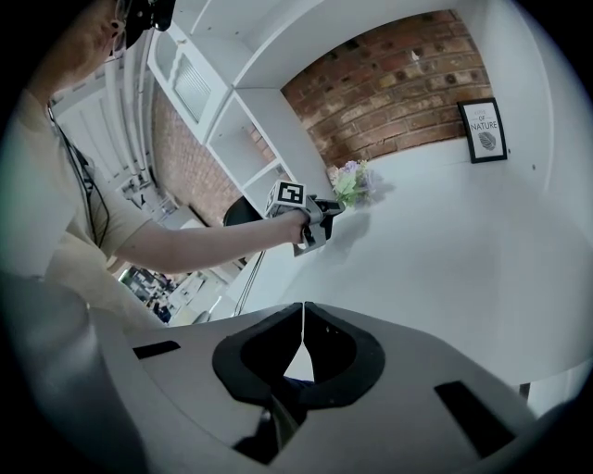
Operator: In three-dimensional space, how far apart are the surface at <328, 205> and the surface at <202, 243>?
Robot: Approx. 26.1 cm
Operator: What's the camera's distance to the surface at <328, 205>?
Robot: Approx. 31.2 cm
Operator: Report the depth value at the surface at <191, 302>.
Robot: Approx. 243.0 cm
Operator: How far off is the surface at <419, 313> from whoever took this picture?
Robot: Approx. 14.9 cm
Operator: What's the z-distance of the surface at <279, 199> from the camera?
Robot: Approx. 26.4 cm
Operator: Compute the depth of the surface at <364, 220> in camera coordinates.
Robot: Approx. 36.3 cm
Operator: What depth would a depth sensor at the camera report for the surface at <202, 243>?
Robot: Approx. 19.8 cm
